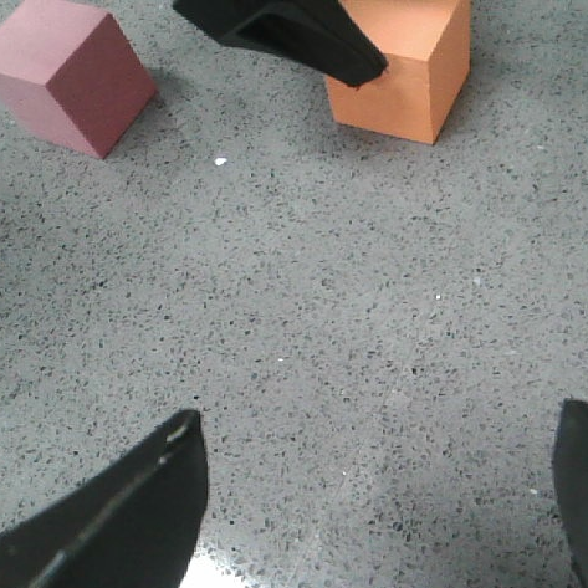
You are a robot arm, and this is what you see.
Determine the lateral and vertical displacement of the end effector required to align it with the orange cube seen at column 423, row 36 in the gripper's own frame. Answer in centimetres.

Go 1.7 centimetres right and 7.9 centimetres up.

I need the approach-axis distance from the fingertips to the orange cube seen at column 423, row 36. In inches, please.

It's 8.9 inches.

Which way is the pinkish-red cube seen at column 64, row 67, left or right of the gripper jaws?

Looks like left.

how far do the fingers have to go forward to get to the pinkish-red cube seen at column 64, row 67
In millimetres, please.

244 millimetres forward.

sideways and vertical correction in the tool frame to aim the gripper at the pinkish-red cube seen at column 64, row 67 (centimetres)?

Shift 17.0 centimetres left and 6.3 centimetres up.

